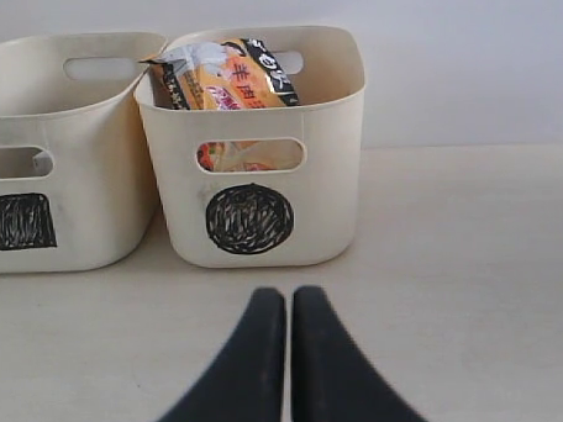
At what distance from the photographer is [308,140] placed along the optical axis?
1.431ft

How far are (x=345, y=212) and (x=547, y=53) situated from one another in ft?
1.028

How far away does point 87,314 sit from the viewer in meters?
0.473

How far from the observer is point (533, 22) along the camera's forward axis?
613 millimetres

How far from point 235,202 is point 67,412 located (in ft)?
0.591

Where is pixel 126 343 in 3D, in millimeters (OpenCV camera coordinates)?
(-109, 93, 441)

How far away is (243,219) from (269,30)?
0.246 metres

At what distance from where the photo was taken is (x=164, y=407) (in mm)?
388

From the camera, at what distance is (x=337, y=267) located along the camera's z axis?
1.653 feet

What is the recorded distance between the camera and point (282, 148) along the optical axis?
0.463 m

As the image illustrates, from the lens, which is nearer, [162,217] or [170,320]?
[170,320]

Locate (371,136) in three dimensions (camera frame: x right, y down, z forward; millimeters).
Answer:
(103, -86, 694)

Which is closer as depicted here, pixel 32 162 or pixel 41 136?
pixel 41 136

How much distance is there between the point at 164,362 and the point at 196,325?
0.040 metres

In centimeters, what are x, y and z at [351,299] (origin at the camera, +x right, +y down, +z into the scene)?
(5.3, 6.7, 46.6)

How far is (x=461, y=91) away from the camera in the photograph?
65.8 centimetres

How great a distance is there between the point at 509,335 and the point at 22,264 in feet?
1.253

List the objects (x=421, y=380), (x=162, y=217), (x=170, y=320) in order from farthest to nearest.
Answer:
(x=162, y=217), (x=170, y=320), (x=421, y=380)

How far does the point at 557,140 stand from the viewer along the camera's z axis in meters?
0.683

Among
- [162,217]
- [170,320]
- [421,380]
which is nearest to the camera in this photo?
[421,380]

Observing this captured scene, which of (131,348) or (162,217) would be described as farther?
(162,217)

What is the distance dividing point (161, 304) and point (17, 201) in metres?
0.136

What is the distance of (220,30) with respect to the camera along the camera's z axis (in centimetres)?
62.8
